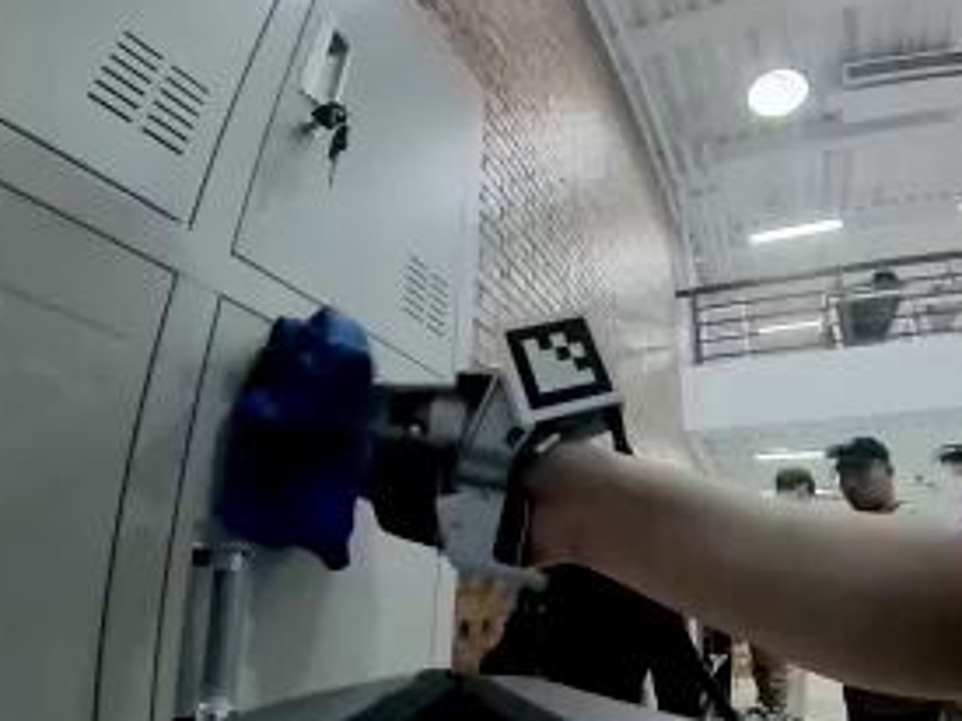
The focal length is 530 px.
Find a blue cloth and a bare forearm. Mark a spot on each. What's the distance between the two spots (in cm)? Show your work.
Blue cloth: at (299, 453), depth ≈ 31.3 cm
Bare forearm: at (666, 519), depth ≈ 29.1 cm
Difference across the image ≈ 22.0 cm
Depth difference = 31.3 - 29.1 = 2.2 cm
Straight-line distance = √(difference across the image² + depth difference²) = √(22.0² + 2.2²) = 22.1 cm
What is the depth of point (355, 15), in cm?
44.2
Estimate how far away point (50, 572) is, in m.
0.201
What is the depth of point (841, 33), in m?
3.058
